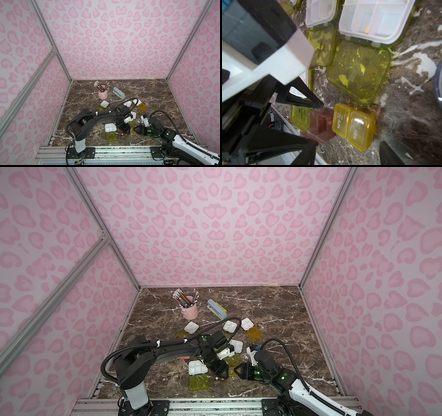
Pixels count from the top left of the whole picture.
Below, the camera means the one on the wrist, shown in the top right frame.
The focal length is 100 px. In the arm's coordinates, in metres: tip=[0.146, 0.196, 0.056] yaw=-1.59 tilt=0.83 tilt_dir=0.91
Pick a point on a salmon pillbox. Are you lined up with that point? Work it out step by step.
Salmon pillbox: pixel (322, 125)
Spot straight below the gripper: (362, 136)
Offset right in the picture ~ -0.091 m
Offset up in the picture ~ -0.012 m (as if seen from straight overhead; perspective puts the point's pixel above the landing spot)
Picture right, in the arm's axes = (cos(yaw), sin(yaw)) = (cos(-1.59), sin(-1.59)) = (-0.019, -1.000)
Picture up, in the arm's axes = (-sin(yaw), cos(yaw)) = (1.000, -0.019)
Move = offset right * picture right + offset up * picture up = -0.091 * (-0.019, -1.000) + (-0.012) * (1.000, -0.019) = (-0.010, 0.091) m
Goal = tip + move = (0.146, 0.196) + (-0.010, 0.091) = (0.136, 0.287) m
Distance to move = sqrt((-0.010)**2 + 0.091**2) = 0.092 m
Lined up (within 0.02 m)? 0.092 >= 0.02, so no
